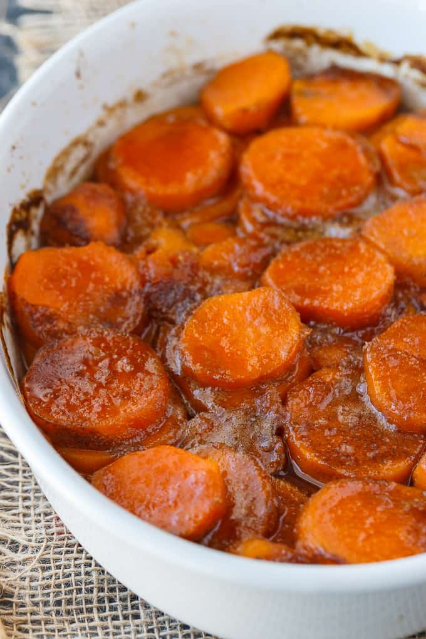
Width of the caramelized sweet potato at column 98, row 389 please. Give it in cm. Just the number. 5.3
Can you tell how far the caramelized sweet potato at column 98, row 389 is from the camera, in cm? Just the number. 42.1
